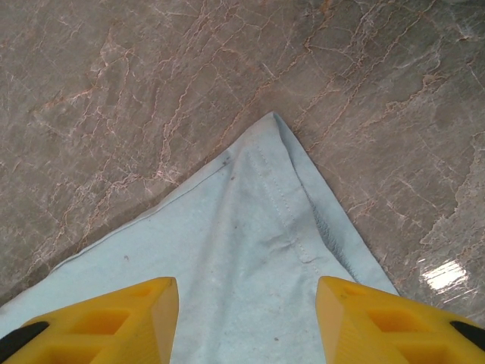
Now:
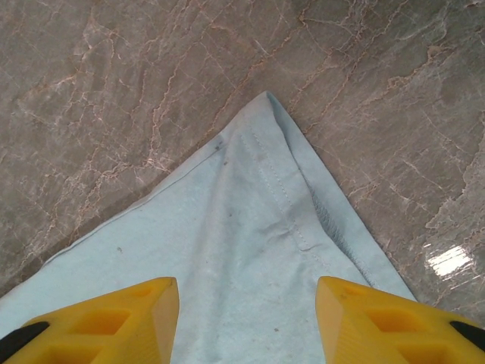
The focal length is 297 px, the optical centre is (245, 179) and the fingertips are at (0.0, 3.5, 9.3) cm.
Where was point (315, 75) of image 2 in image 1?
[318, 97]
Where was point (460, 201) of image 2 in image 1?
[452, 219]
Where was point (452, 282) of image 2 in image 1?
[444, 296]
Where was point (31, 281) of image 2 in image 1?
[38, 287]
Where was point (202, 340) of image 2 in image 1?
[205, 348]
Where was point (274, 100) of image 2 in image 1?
[280, 120]
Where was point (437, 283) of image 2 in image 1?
[431, 297]
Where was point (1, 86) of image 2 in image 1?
[19, 98]
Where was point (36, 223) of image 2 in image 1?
[46, 230]
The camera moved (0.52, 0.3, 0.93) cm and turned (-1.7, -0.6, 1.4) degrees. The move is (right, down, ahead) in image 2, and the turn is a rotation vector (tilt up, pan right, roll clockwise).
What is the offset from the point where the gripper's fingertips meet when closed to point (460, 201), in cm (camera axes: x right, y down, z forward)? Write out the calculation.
Match in image 1: (452, 219)
Lens distortion: small
Without the rotation = (452, 219) rotated by (1.7, 0.6, -1.4) degrees = (457, 205)
Disparity in y = 205 − 201 = 4 px, too small to triangulate
Depth ≈ 15.8 cm
Right of the camera ≈ 11.6 cm
Down from the camera ≈ 1.2 cm
From the fingertips = (right, down, depth) − fingertips = (11.6, 1.2, 15.8) − (0.0, 3.5, 9.3) = (11.6, -2.3, 6.5) cm
Is that point where the fingertips would close? no
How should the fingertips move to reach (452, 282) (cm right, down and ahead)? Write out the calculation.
Match in image 1: (444, 296)
Lens distortion: small
Without the rotation = (444, 296) rotated by (1.7, 0.6, -1.4) degrees = (449, 282)
Disparity in x = 449 − 452 = -3 px, too small to triangulate
Depth ≈ 16.4 cm
Right of the camera = (x − centre x) × depth / focal length = (452 − 245) × 16.4 / 297 = 11.4 cm
Down from the camera = (y − centre y) × depth / focal length = (282 − 179) × 16.4 / 297 = 5.7 cm
From the fingertips = (right, down, depth) − fingertips = (11.4, 5.7, 16.4) − (0.0, 3.5, 9.3) = (11.4, 2.2, 7.1) cm
Is that point where the fingertips would close? no
